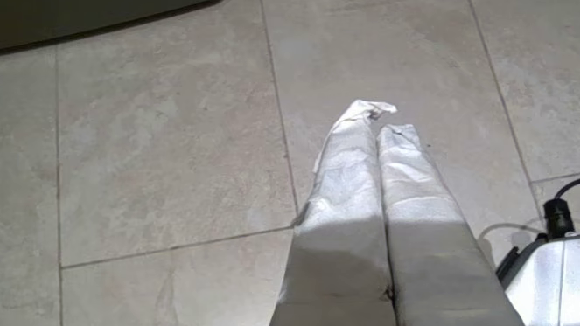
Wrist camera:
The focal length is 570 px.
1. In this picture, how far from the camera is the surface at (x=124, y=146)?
approx. 89.9 cm
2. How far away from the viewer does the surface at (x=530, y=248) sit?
approx. 54.4 cm
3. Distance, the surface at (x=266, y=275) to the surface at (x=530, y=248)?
approx. 38.7 cm
